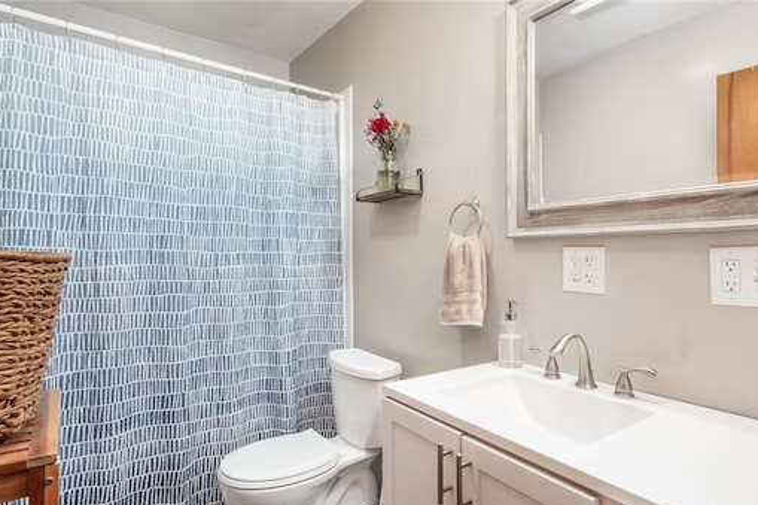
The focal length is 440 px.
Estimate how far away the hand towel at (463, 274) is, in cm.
147.9
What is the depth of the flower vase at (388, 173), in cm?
187.7
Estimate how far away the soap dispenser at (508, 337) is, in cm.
138.6
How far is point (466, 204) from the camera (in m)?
1.57
